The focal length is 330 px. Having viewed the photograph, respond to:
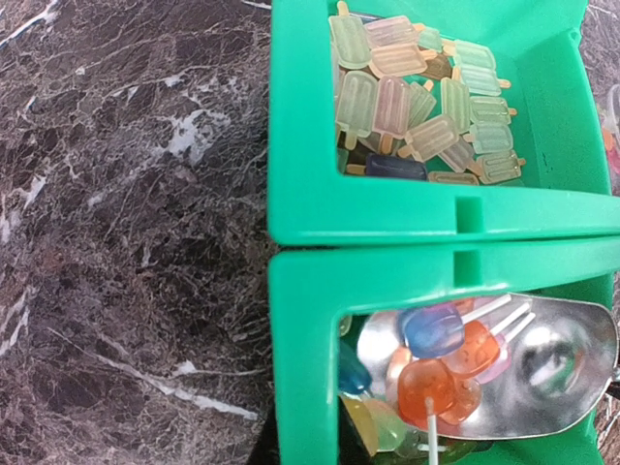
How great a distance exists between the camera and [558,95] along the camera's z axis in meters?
0.131

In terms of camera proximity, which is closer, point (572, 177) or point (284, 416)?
point (284, 416)

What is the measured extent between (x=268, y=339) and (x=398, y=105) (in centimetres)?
11.9

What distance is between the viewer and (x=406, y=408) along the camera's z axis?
0.344 ft

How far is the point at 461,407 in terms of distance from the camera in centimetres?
10.0

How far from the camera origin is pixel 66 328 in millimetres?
134

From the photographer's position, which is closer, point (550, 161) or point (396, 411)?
point (396, 411)

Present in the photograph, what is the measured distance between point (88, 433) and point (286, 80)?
0.620 ft

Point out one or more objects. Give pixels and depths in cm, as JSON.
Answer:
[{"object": "pastel popsicle-shaped candies", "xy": [426, 108], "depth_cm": 13.2}]

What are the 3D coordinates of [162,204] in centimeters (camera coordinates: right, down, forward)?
(-6.6, -1.4, 14.8)

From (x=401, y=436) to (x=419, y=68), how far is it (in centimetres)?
15.8

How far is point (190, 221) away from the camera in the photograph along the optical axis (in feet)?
0.492

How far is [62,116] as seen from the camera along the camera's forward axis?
143 millimetres

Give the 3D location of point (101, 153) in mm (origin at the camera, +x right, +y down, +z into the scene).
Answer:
(-103, -41, 146)

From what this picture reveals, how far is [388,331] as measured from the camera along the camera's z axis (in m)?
0.111

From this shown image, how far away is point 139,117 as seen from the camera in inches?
5.92

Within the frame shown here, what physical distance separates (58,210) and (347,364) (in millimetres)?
155

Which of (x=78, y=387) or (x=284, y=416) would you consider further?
(x=78, y=387)
